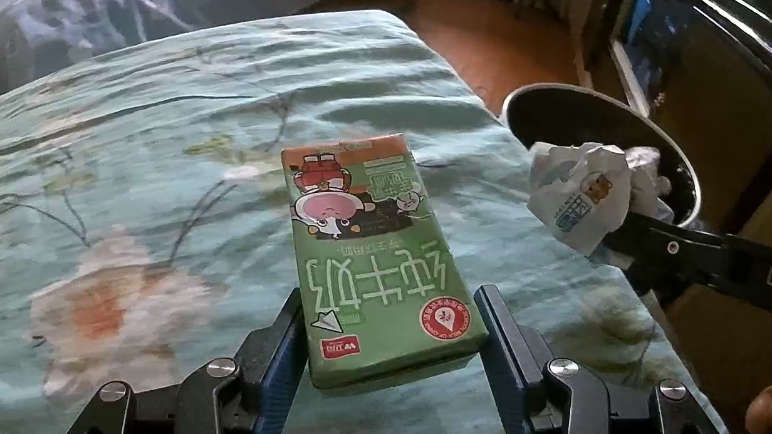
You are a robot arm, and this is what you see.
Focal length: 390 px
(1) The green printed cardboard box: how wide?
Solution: 45 mm or so.
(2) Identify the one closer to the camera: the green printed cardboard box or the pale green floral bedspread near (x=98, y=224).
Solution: It's the green printed cardboard box.
